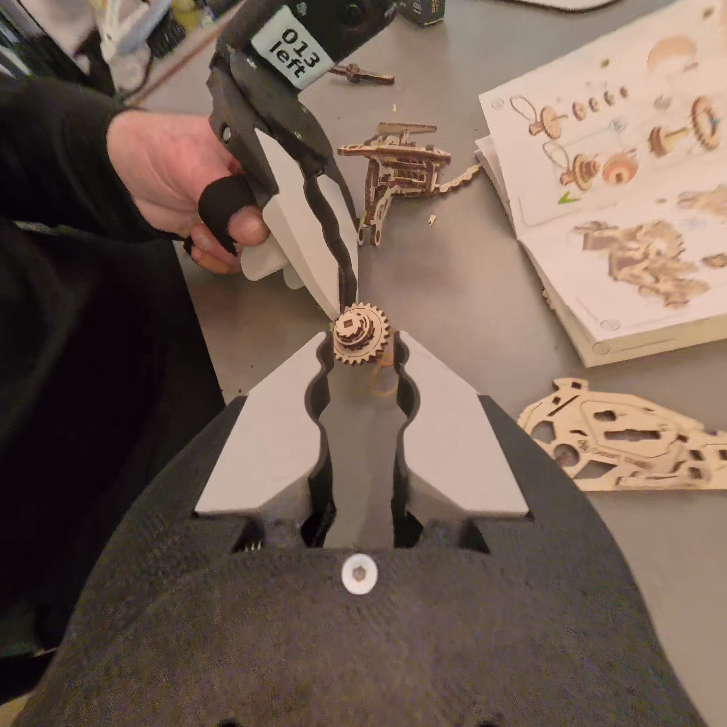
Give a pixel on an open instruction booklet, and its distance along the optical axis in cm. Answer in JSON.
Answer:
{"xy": [629, 197], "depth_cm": 16.6}

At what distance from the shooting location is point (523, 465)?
0.072m

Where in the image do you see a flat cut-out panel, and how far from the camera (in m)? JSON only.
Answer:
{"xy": [629, 444], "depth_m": 0.124}

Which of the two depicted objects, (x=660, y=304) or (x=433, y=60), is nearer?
(x=660, y=304)

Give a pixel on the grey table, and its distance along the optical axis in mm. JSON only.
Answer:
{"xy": [452, 275], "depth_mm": 190}

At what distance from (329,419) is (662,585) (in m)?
0.154

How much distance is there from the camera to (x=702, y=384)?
0.127 meters

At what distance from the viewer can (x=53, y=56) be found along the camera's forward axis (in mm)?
1316

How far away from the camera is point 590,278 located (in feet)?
0.480

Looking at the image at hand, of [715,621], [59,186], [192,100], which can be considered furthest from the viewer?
[192,100]

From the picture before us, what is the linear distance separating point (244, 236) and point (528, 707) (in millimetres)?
190

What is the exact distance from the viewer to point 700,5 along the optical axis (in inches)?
5.98

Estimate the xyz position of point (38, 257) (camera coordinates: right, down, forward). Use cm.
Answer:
(-21.7, -7.1, 20.3)

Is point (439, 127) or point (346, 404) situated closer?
point (346, 404)

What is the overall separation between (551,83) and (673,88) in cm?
5.8

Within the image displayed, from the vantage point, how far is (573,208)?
0.173 meters

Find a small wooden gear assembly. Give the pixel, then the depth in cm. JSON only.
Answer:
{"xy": [360, 334], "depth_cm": 15.0}

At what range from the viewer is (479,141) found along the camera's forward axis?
0.208 m

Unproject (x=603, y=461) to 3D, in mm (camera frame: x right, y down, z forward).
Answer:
(98, 40, 125)

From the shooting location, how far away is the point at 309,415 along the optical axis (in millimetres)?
86

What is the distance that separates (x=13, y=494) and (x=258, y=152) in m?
0.236
